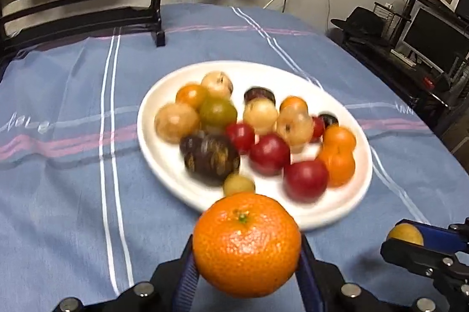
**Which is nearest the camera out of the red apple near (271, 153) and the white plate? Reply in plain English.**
Looking at the red apple near (271, 153) and the white plate, the camera sits closer to the red apple.

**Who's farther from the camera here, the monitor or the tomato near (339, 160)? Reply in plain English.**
Ranking the monitor and the tomato near (339, 160) by depth, the farther comes out as the monitor.

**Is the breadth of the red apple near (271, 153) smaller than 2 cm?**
no

